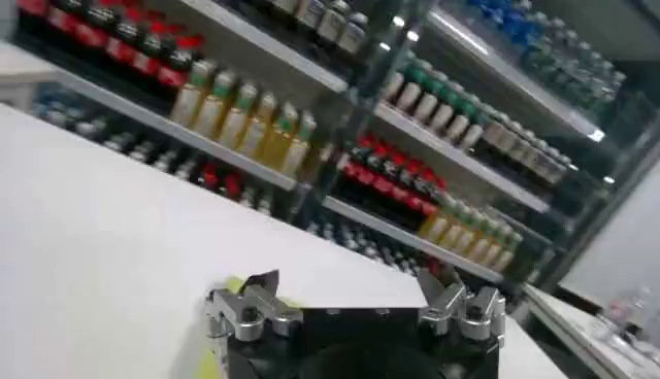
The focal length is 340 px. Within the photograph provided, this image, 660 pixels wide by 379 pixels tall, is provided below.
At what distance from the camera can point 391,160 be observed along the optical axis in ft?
4.014

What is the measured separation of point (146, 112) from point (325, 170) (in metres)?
0.544

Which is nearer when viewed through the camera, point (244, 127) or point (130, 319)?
point (130, 319)

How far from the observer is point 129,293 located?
0.320m

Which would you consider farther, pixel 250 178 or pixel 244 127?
pixel 250 178

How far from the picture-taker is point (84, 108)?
1.098m

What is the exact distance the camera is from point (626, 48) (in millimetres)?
1359

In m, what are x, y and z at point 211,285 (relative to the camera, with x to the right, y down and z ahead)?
(-0.137, 0.106, 0.390)

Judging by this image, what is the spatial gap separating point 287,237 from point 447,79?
901mm

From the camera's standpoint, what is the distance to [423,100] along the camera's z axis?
117.7cm

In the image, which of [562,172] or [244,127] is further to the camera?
[562,172]

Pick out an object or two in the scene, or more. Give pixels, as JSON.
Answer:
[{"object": "T-shirt", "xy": [230, 286]}]

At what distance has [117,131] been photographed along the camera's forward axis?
1.127 metres

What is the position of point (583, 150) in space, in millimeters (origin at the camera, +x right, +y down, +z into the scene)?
(1057, -181, 1414)

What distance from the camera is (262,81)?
1.308 metres

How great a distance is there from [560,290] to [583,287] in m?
0.155

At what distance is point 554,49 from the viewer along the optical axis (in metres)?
1.262

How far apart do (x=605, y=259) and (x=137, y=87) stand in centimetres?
291.0
